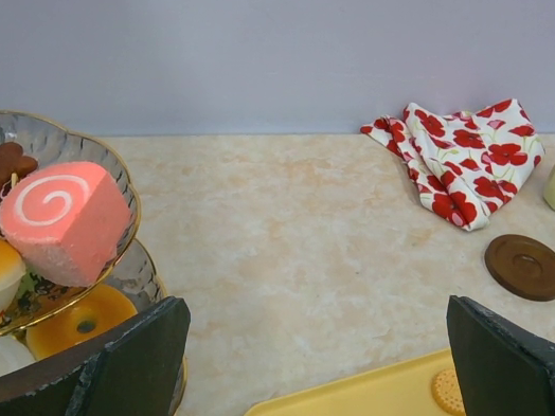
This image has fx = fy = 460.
If you ran np.flipud on the photo, which side would the brown biscuit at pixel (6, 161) appear on, left or right?

left

Suppose the robot wants the pink roll dead centre in its view. Should it rotate the camera left or right?

left

To move the pink roll to the centre of the picture, should it be slid right or left?

right

